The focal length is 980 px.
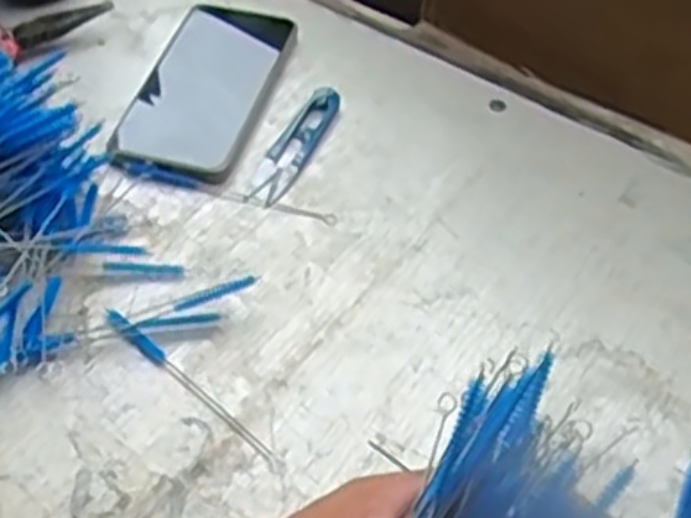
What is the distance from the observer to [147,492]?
443mm

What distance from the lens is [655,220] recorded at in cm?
57.9

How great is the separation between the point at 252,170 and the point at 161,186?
0.055 m

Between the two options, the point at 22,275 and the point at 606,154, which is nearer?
the point at 22,275

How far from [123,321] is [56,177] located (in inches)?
3.61

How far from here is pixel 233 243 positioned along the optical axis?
0.552 metres

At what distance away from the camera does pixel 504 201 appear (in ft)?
1.915

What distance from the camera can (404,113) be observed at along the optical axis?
0.638 m

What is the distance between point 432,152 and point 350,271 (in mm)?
111

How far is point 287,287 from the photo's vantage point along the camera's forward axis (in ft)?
1.745

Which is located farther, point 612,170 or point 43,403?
point 612,170

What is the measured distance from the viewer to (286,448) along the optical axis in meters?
0.463

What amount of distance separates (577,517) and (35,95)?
0.372 meters

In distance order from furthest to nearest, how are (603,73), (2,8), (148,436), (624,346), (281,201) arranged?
(2,8) > (603,73) > (281,201) > (624,346) > (148,436)

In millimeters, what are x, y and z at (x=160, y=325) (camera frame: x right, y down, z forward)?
(-96, 34, 503)

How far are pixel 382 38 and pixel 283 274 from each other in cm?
24.2

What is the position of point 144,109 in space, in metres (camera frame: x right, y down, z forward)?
(-0.228, -0.170, 1.099)

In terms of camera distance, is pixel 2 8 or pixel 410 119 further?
pixel 2 8

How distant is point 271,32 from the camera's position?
0.701 m

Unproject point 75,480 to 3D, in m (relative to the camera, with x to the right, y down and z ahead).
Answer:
(-0.124, 0.102, 0.445)

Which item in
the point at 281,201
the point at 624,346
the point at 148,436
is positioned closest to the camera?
the point at 148,436

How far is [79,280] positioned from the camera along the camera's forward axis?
519 millimetres

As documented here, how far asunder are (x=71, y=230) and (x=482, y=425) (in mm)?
284
